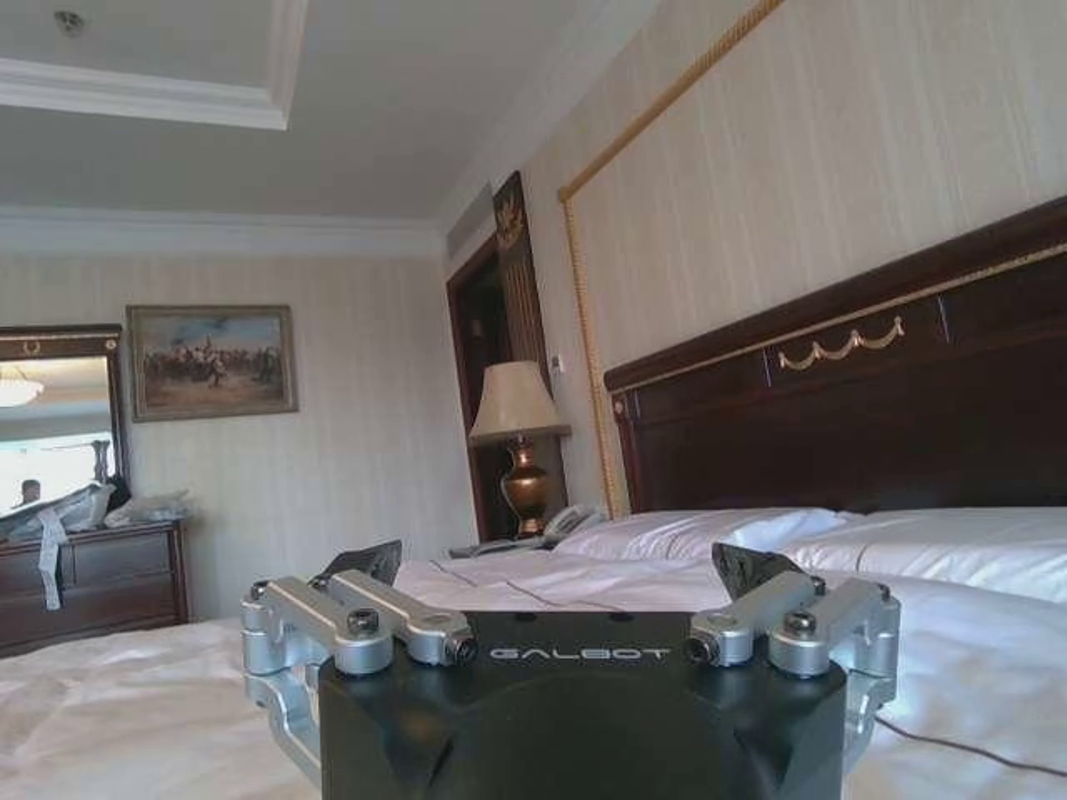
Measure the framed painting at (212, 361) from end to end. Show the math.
True span ≈ 60.6 cm
Edges: (208, 306), (216, 415)
Apparent span = √((216 - 208)² + (415 - 306)²) = 109 px
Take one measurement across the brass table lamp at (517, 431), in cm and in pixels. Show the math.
True span ≈ 57.5 cm
Edges: (487, 369), (547, 492)
Apparent span = √((547 - 487)² + (492 - 369)²) = 137 px
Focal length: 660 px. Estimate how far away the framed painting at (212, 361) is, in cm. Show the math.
Distance from the camera = focal length · true span / apparent span = 660 · 60.6 / 109 = 366.9 cm
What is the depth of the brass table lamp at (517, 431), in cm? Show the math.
Distance from the camera = focal length · true span / apparent span = 660 · 57.5 / 137 = 277.0 cm
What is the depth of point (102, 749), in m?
0.74
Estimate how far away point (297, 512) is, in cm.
358.4
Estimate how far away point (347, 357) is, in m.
3.83
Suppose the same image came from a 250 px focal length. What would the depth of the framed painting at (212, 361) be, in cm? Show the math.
Distance from the camera = focal length · true span / apparent span = 250 · 60.6 / 109 = 139.0 cm
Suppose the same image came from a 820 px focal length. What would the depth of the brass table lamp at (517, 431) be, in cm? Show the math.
Distance from the camera = focal length · true span / apparent span = 820 · 57.5 / 137 = 344.2 cm
